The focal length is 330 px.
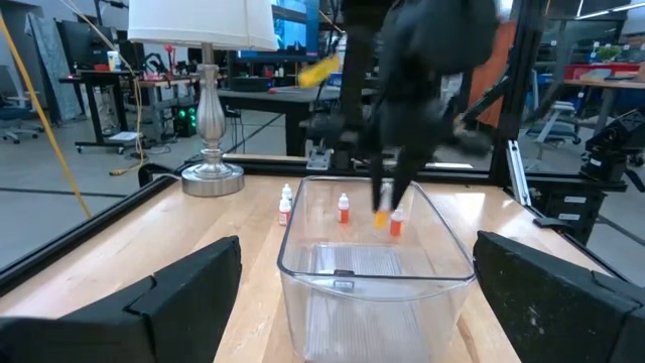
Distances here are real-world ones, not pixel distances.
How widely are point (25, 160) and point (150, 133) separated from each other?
133.2 cm

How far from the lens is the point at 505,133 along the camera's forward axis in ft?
2.267

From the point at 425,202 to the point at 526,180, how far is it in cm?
42.9

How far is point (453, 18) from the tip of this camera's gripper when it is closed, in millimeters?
207

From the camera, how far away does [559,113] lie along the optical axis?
12.980 ft

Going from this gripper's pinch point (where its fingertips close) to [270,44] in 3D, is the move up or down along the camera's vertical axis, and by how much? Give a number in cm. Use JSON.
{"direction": "up", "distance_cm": 28.8}

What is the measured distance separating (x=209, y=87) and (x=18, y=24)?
17.045 feet

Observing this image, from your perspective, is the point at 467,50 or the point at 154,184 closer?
the point at 467,50

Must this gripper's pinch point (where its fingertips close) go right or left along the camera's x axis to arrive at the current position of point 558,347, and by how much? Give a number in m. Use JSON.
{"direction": "right", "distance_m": 0.042}

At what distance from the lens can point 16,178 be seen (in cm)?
306.7

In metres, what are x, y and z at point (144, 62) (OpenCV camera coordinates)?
(-2.075, -1.407, 3.715)

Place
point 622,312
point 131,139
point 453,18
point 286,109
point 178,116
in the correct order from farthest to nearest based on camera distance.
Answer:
point 178,116
point 131,139
point 286,109
point 453,18
point 622,312

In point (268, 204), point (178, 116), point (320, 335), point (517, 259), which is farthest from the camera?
point (178, 116)

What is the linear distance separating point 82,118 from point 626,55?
735.6cm

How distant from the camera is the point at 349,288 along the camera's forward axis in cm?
24.6

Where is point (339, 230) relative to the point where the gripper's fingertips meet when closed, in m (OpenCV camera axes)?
(0.010, 0.048, 0.370)

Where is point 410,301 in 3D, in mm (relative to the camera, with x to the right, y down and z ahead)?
(64, 88, 245)

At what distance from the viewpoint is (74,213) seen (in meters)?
2.471

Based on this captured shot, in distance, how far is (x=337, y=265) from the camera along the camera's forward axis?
42.3 centimetres

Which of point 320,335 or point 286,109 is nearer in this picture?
point 320,335

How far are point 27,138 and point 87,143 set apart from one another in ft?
5.488

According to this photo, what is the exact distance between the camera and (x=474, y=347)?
30.1 centimetres

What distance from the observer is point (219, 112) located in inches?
25.54

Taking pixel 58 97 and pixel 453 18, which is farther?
pixel 58 97

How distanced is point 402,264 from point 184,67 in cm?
443.4

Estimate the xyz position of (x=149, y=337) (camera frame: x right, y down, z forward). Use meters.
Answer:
(-0.033, 0.028, 0.060)

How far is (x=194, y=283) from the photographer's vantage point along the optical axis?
0.247ft
